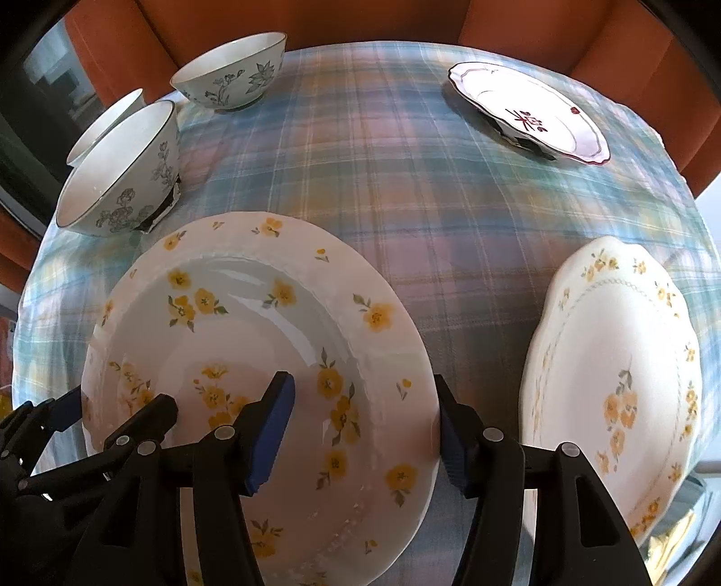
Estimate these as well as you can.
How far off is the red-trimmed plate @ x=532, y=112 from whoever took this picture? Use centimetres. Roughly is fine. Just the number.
20
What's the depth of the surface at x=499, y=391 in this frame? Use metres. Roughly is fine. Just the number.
0.13
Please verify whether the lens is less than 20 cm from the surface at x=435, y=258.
Yep
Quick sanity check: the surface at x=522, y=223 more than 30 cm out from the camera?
Nope
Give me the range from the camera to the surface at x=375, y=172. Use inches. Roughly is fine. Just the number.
7
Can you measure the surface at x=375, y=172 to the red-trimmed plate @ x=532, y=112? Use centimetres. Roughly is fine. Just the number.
21
